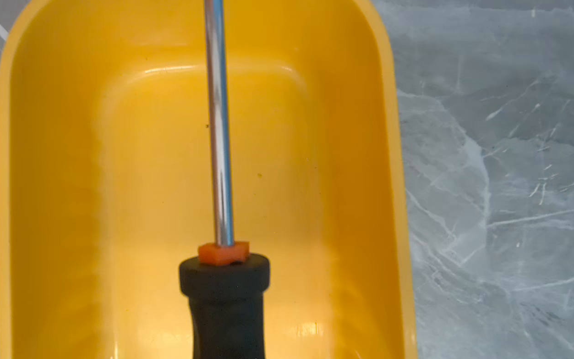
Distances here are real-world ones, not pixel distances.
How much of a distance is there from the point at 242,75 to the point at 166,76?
0.046m

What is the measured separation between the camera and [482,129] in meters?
0.215

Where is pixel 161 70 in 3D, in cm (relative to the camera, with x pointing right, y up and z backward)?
(-7.7, 6.2, -18.5)

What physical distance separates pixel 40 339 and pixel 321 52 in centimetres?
18.8

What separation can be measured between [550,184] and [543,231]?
28 mm

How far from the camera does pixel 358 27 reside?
144mm

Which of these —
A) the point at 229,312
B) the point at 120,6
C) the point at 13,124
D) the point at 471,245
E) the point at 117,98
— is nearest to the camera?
the point at 229,312

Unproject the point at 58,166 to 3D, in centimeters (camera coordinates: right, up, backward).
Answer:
(-11.4, 0.6, -14.0)

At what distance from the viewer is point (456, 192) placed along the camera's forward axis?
0.207m

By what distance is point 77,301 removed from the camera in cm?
14.5

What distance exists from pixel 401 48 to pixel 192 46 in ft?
0.430

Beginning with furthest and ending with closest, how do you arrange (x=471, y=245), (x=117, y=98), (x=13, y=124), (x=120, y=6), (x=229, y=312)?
(x=471, y=245) > (x=117, y=98) > (x=120, y=6) > (x=13, y=124) > (x=229, y=312)

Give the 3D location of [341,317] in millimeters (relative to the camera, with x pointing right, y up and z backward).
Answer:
(30, -75, -178)

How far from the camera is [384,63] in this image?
0.452 ft

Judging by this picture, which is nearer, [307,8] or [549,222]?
[307,8]

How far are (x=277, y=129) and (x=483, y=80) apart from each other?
5.26 inches

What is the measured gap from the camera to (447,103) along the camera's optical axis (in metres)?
0.214

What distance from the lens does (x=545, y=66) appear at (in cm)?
22.6

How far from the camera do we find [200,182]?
0.597ft

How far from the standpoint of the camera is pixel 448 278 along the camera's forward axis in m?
0.200

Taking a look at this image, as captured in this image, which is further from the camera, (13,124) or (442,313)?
(442,313)

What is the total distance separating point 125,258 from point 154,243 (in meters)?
0.019

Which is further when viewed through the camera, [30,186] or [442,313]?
[442,313]
